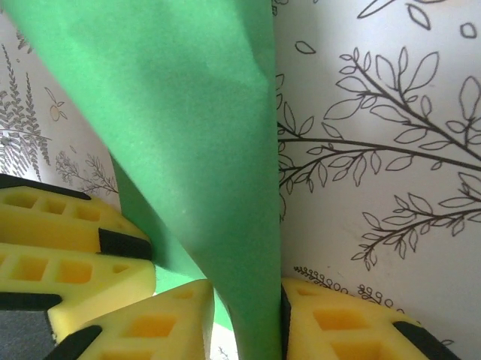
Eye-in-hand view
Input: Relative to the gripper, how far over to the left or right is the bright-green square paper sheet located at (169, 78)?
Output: left: 0.018 meters
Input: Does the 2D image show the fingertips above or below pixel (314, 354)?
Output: above
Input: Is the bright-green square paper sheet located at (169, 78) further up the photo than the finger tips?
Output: yes
